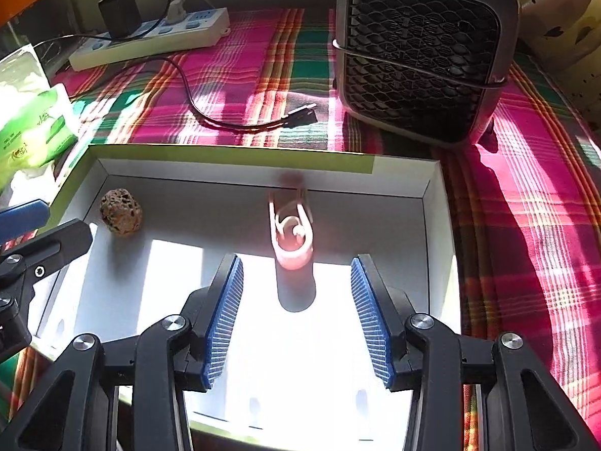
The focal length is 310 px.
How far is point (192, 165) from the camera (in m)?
0.195
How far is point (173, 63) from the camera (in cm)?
31.4
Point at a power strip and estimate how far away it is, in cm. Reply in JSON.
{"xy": [202, 28], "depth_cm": 33.2}
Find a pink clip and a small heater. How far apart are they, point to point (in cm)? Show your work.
Pink clip: pixel (292, 232), depth ≈ 16.2 cm
Small heater: pixel (427, 24), depth ≈ 14.8 cm
Offset across the image ≈ 13.8 cm
Depth offset = 16.2 - 14.8 = 1.4 cm
Total distance = sqrt(offset across the image^2 + depth offset^2) = sqrt(13.8^2 + 1.4^2) = 13.9 cm
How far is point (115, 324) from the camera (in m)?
0.147
